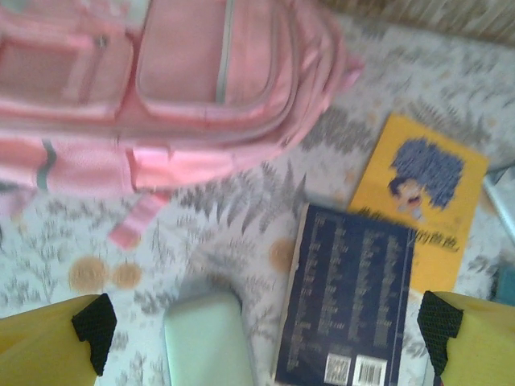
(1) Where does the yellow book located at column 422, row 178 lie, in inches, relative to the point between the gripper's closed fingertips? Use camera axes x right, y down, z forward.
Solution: (8.0, -2.1, 11.8)
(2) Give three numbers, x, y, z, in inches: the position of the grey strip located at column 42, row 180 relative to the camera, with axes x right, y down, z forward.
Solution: (-8.5, -0.5, 12.1)
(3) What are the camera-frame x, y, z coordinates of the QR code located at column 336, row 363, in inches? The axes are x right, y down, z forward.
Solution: (3.0, 6.8, 12.4)
